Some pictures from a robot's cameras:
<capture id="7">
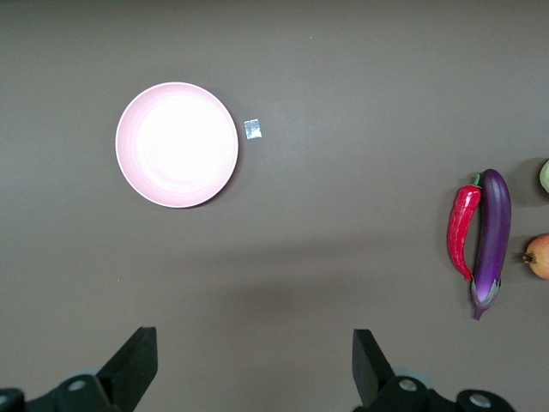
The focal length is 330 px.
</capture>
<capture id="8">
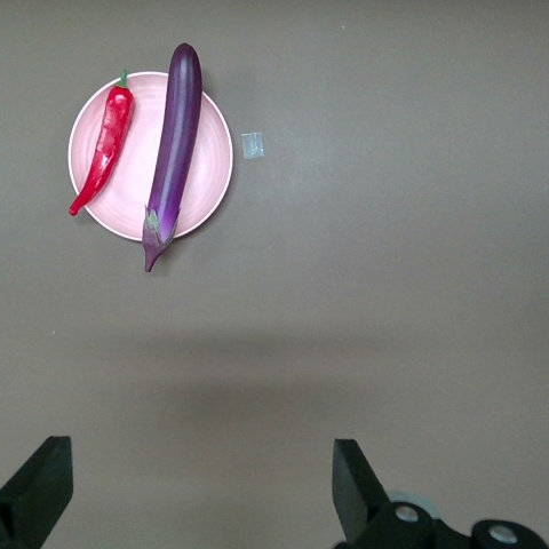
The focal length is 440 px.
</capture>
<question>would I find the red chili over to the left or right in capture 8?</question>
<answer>left</answer>
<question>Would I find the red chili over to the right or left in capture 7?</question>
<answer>right</answer>
